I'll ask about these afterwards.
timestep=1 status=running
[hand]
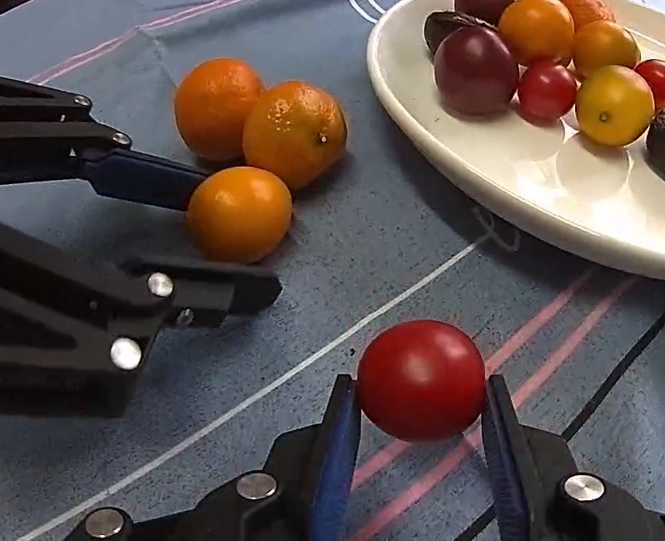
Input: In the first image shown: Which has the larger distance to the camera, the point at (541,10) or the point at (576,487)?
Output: The point at (541,10) is farther.
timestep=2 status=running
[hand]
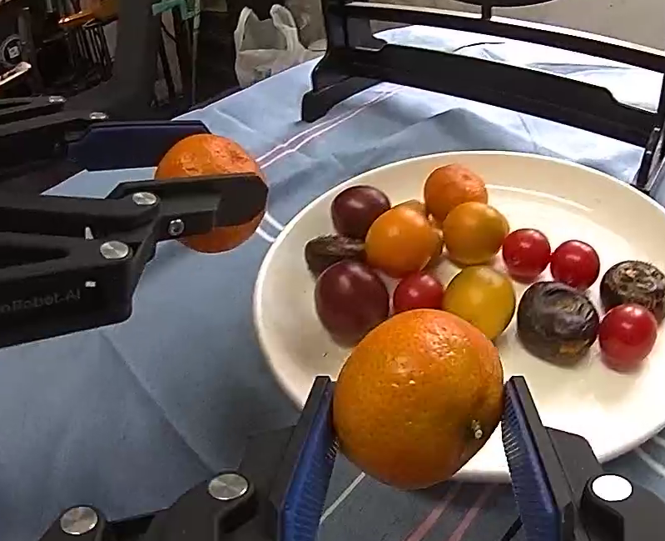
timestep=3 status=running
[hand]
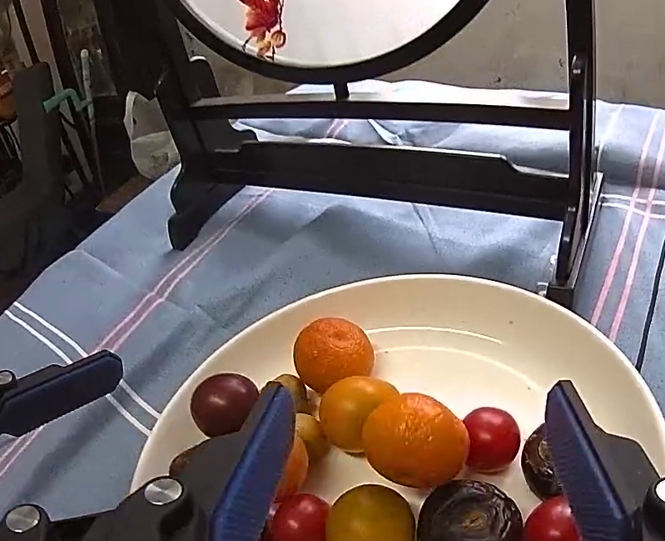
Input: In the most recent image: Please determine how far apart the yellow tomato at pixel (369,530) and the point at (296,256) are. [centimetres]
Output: It comes to 23.8 cm.
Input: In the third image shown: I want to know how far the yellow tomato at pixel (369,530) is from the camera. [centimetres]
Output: About 18.4 cm.
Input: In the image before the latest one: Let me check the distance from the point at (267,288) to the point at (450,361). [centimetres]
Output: That's roughly 18.6 cm.
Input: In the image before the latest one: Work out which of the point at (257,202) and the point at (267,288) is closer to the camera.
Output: Closer: the point at (257,202)
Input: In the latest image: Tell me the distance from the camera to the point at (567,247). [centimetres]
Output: Around 27.1 cm.
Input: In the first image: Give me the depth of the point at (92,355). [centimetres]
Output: About 9.8 cm from the camera.
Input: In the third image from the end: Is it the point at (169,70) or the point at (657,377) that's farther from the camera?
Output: Looks like the point at (169,70).
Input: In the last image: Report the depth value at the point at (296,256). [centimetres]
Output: I'd say 39.0 cm.
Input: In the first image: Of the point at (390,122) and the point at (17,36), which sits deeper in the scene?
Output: I think the point at (17,36).
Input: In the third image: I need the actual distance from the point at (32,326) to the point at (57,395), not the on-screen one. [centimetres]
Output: Roughly 30.6 cm in a straight line.
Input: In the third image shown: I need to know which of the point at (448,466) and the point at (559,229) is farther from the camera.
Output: The point at (559,229) is the more distant one.
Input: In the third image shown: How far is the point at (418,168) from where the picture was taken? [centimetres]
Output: Around 35.9 cm.
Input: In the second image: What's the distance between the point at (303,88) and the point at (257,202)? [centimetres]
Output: About 43.6 cm, straight-line.
